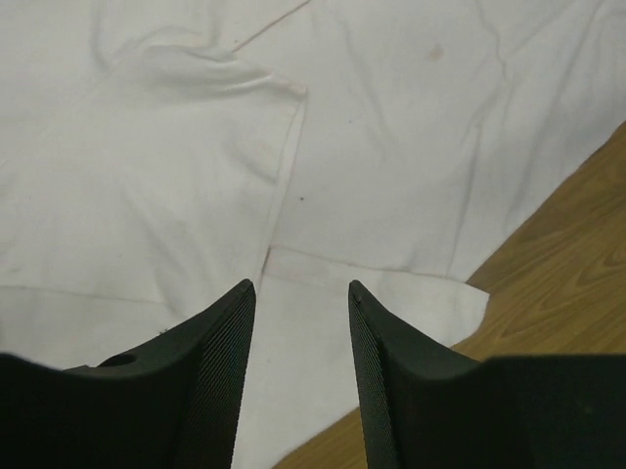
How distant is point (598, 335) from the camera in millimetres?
355

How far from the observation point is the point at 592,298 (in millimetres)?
351

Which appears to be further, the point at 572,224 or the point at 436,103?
the point at 572,224

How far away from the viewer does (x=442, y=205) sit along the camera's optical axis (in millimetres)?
308

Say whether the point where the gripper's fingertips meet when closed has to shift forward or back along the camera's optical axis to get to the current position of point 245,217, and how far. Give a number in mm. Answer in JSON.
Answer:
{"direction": "forward", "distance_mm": 122}

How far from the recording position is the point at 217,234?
0.267 m

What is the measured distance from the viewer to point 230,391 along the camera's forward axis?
10.0 centimetres

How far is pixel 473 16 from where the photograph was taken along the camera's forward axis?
30.7 centimetres

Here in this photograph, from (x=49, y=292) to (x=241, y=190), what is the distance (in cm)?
14.0

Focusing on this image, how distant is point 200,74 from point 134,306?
163 mm

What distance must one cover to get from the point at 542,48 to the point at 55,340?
1.435 feet

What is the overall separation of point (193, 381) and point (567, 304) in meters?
0.373

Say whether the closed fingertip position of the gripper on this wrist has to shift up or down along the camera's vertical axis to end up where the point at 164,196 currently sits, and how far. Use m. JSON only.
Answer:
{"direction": "up", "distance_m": 0.047}

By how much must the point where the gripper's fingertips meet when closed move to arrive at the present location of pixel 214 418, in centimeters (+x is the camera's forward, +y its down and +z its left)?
(-6.3, 2.2, 1.6)

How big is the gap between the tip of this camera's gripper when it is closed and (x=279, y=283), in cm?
13.3

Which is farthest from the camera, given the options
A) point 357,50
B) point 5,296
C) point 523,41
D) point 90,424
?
point 523,41

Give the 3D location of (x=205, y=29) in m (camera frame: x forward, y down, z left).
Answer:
(0.259, -0.143, 0.075)

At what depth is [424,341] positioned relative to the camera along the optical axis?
0.086 meters

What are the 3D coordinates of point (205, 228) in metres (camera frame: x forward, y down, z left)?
(0.264, -0.008, 0.076)

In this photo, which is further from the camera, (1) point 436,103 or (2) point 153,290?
(1) point 436,103

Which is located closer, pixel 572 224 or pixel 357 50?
pixel 357 50

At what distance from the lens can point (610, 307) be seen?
357mm

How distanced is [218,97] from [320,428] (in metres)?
0.254

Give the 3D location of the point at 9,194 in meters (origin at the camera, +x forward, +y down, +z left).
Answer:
(0.236, -0.028, 0.191)

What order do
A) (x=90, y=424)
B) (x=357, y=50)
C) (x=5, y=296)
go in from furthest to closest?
(x=357, y=50) → (x=5, y=296) → (x=90, y=424)

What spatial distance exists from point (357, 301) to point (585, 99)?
35.0 centimetres

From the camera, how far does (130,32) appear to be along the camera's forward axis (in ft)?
0.817
